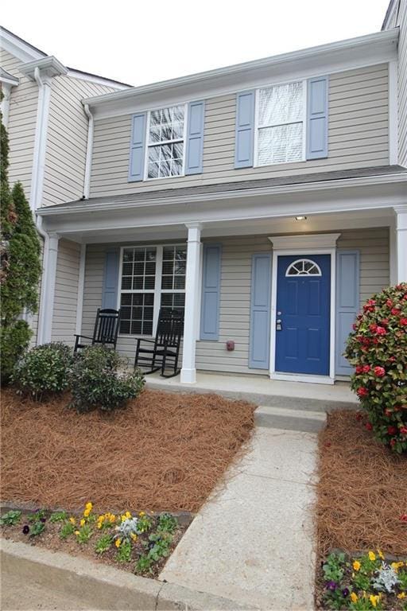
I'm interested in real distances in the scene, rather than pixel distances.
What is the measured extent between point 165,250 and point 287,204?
256 cm

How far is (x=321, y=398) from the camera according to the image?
4.08 metres

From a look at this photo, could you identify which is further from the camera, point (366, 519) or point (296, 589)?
point (366, 519)

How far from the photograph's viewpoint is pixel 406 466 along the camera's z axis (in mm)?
2807

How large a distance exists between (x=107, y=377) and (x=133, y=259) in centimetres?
323

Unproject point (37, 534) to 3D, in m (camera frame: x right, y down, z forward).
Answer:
(-1.01, 1.39, 2.17)

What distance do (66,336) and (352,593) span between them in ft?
19.1

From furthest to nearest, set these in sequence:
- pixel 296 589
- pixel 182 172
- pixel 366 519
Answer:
pixel 182 172, pixel 366 519, pixel 296 589

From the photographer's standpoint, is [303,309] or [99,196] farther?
[99,196]

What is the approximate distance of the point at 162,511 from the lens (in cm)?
236

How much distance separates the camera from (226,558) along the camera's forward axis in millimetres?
1950

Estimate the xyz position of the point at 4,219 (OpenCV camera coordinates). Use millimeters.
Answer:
(-2504, -1084, 4488)

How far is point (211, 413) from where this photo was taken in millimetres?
3973

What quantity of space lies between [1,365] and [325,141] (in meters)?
5.59

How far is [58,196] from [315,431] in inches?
216

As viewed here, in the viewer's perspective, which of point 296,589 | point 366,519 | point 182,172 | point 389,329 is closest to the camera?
point 296,589

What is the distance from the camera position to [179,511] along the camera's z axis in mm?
2359

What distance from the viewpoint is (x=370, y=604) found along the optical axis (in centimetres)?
164

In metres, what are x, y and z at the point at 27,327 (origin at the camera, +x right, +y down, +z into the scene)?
(-2.36, 0.29, 4.78)

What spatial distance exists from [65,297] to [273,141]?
14.7ft

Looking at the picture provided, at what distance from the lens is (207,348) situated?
5957mm

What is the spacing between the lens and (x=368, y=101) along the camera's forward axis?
17.6 feet

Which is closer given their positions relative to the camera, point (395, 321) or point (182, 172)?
point (395, 321)
